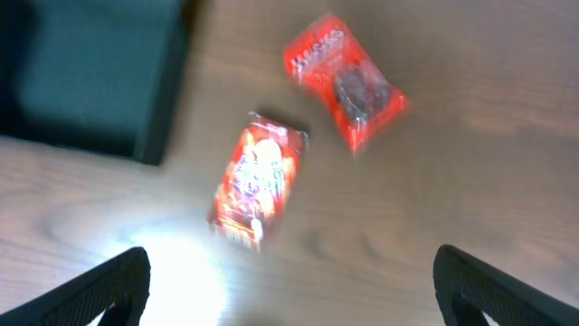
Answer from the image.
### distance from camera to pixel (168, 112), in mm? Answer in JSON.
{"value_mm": 374}

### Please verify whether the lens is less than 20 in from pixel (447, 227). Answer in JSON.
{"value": true}

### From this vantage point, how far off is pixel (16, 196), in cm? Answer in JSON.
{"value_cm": 35.2}

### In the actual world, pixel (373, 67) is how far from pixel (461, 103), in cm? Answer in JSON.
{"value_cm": 15.8}

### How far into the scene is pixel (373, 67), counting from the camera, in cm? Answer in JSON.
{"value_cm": 39.3}

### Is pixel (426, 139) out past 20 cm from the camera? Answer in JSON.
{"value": true}

